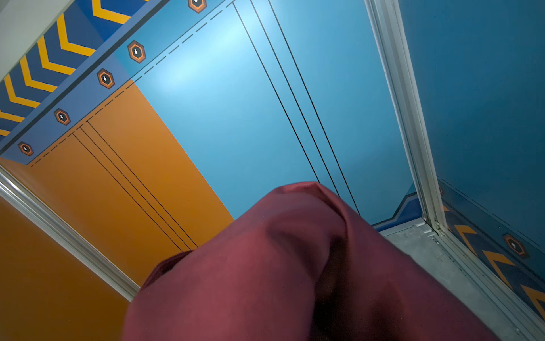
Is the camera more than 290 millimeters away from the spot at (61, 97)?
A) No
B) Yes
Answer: B) Yes
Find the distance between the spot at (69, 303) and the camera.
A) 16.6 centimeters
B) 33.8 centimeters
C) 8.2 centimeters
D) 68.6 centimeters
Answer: D) 68.6 centimeters
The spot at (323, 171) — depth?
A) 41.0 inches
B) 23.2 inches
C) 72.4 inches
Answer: B) 23.2 inches
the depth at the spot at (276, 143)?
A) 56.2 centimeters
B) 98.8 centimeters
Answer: A) 56.2 centimeters
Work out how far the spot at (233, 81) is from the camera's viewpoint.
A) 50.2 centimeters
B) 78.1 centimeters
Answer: A) 50.2 centimeters
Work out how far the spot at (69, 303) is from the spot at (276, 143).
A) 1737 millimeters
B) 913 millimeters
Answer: B) 913 millimeters
